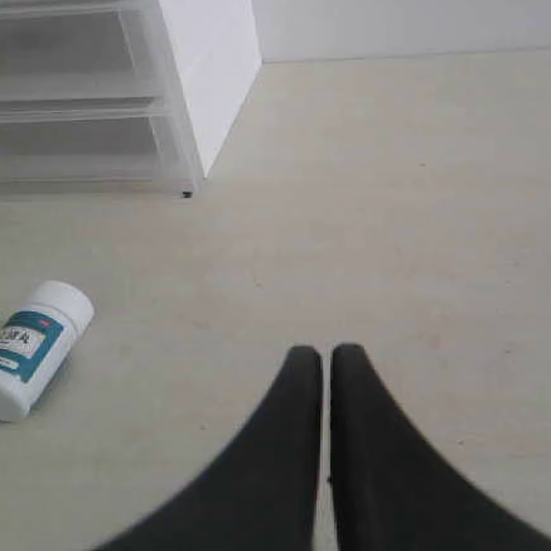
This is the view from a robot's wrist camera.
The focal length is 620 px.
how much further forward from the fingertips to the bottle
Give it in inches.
Roughly 7.3 inches ahead of the tips.
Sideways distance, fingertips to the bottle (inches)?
Roughly 6.2 inches to the left for the bottle.
